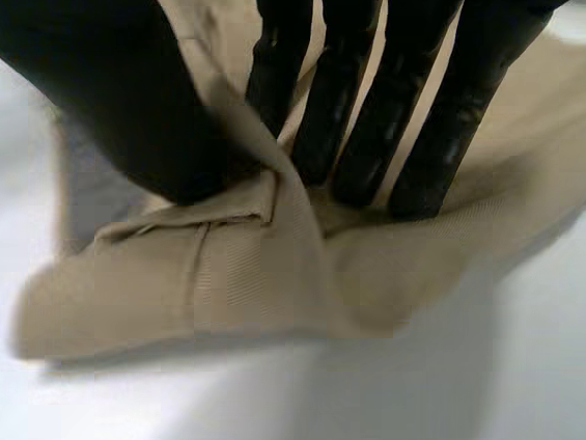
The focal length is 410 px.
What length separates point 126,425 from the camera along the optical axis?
0.664ft

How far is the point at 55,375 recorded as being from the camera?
22.1 centimetres

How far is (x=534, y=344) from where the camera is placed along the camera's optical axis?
214 mm

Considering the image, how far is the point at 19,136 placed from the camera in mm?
357

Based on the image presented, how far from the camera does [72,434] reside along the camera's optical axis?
20.2 centimetres

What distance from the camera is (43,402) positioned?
0.696 feet

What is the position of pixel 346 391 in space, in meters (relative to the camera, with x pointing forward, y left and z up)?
(0.206, -0.027, -0.087)

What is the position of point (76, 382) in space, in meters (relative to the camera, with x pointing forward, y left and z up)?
(0.217, 0.117, -0.087)

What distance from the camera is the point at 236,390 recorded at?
21.0 centimetres

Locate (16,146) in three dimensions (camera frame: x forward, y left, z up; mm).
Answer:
(348, 239, 63)

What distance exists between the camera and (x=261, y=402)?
0.206 m

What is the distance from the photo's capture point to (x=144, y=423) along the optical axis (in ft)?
0.664
